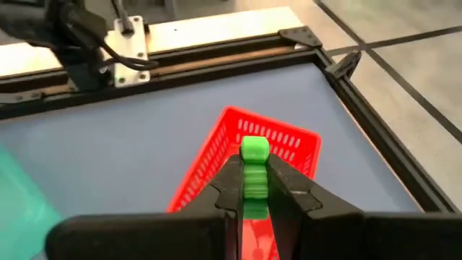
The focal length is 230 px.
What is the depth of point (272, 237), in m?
0.24
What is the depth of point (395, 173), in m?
0.29
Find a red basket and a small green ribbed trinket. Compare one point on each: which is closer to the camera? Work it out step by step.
Red basket: pixel (278, 144), depth ≈ 27.9 cm
Small green ribbed trinket: pixel (253, 167), depth ≈ 9.7 cm
Compare the depths: 9.7 < 27.9
Answer: small green ribbed trinket
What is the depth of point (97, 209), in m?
0.26
